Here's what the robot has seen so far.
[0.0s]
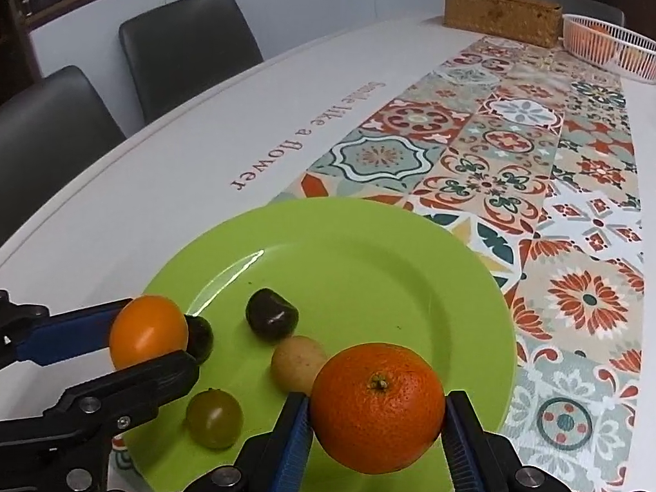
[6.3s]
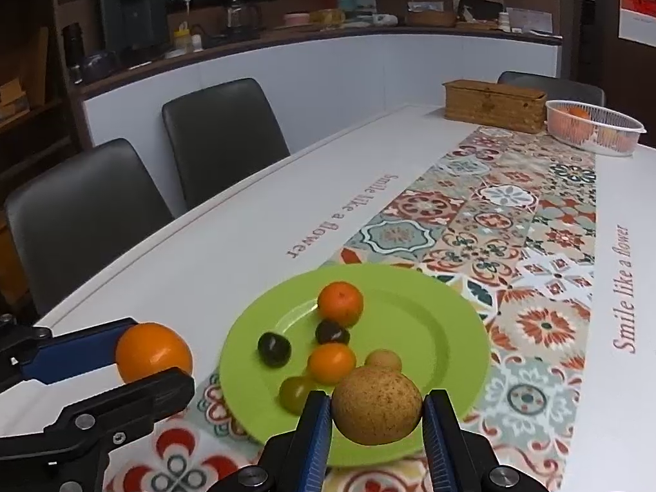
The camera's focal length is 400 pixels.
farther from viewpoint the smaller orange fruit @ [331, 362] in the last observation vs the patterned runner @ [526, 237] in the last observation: the patterned runner
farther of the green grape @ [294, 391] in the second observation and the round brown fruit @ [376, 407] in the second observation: the green grape
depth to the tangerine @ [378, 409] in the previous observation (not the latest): 0.10m
